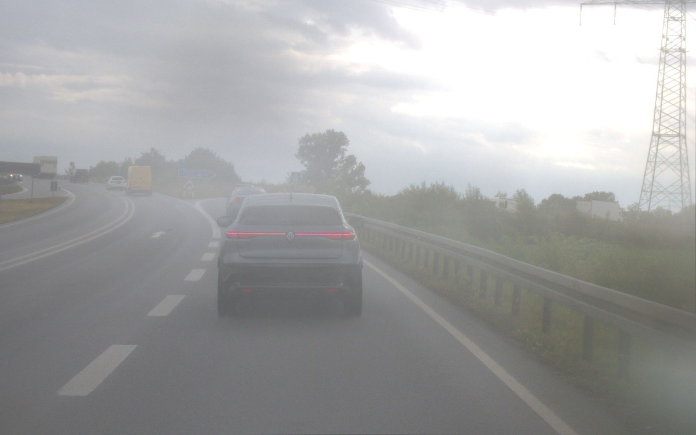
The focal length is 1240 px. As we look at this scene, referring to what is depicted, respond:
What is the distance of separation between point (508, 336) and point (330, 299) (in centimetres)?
200

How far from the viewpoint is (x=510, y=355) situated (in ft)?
39.1

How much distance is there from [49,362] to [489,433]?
4719 mm

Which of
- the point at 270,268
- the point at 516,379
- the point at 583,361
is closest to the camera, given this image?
the point at 516,379

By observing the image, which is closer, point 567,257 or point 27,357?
point 27,357

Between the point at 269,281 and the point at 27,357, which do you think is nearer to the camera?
the point at 27,357

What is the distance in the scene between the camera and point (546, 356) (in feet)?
38.2

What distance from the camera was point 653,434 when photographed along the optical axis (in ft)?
27.1

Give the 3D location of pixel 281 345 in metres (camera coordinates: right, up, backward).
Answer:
(-0.71, -1.45, -13.68)

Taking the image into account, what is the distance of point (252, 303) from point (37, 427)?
19.1 ft

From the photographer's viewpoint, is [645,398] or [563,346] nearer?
[645,398]

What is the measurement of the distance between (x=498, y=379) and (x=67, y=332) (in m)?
5.32

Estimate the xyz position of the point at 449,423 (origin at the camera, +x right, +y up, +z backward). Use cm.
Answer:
(69, -140, -832)

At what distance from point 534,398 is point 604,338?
470cm

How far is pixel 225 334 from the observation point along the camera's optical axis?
1371cm

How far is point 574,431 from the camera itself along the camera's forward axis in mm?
8086

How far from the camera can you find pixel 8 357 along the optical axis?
456 inches

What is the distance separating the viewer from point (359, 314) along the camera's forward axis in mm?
13779

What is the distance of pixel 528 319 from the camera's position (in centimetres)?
1560

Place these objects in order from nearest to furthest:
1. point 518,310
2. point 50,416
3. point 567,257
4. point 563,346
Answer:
point 50,416 < point 563,346 < point 518,310 < point 567,257

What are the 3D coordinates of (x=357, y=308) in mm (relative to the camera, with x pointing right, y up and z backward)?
(133, -1052, -13776)

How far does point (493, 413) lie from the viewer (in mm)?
8705

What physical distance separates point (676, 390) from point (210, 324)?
245 inches
